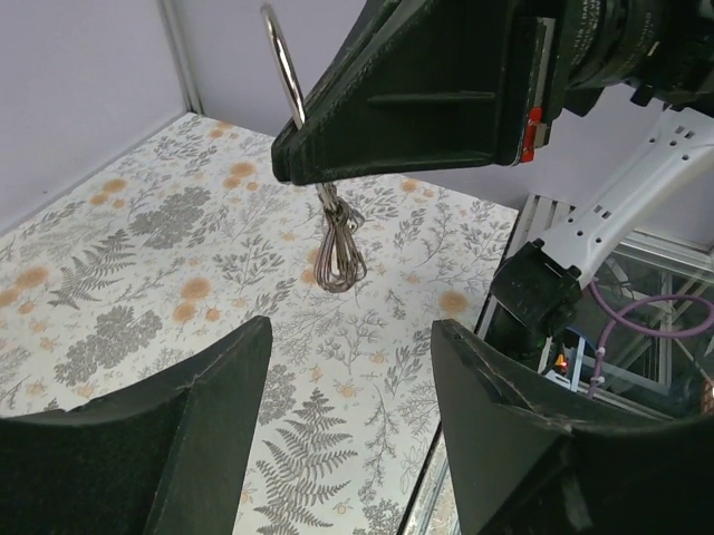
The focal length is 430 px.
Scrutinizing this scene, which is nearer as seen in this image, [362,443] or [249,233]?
[362,443]

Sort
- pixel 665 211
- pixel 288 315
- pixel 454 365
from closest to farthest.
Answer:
pixel 454 365 → pixel 288 315 → pixel 665 211

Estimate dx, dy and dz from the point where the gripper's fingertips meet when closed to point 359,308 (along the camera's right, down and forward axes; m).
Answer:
(0.004, 0.028, 0.436)

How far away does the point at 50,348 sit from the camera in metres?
0.53

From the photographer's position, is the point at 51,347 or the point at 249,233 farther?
the point at 249,233

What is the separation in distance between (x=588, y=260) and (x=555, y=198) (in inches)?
14.22

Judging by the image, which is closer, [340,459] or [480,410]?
[480,410]

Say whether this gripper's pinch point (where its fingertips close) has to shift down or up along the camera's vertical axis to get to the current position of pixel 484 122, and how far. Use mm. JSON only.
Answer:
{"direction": "up", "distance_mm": 74}

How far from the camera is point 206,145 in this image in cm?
83.6

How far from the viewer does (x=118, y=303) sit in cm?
58.1

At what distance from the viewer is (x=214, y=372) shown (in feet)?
0.31

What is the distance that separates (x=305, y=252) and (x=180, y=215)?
0.22 m

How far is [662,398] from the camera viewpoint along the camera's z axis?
1.666ft

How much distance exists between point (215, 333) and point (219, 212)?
239mm

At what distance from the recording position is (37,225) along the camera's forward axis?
0.68 m

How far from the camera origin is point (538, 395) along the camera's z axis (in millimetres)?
82

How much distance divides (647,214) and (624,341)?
20.8 cm

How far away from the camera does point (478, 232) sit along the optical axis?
2.262 ft

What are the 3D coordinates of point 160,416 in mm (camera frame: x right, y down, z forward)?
(-32, 23, 69)

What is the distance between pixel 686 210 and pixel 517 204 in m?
0.25

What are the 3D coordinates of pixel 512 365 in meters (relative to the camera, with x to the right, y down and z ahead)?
(0.035, 0.021, 0.100)

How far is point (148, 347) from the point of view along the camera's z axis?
0.54 metres

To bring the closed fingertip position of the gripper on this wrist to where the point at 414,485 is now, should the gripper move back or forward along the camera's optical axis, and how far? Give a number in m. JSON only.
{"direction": "forward", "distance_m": 0.290}

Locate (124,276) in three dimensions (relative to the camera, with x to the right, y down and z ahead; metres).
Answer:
(-0.335, 0.005, 0.613)

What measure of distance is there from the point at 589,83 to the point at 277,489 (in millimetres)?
430

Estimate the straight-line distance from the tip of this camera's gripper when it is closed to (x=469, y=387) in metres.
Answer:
0.05

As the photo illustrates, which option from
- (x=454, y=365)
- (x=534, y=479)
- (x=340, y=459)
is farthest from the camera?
(x=340, y=459)
